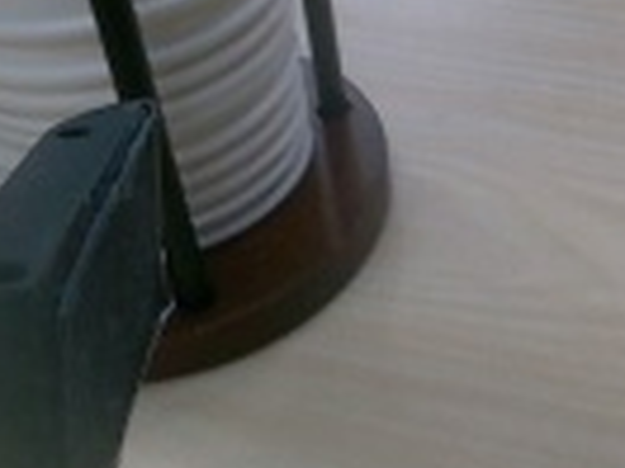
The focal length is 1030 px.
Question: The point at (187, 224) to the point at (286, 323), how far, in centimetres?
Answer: roughly 3 cm

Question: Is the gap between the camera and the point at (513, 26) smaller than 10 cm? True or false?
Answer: False.

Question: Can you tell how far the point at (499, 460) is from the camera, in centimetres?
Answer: It's 18 cm away.

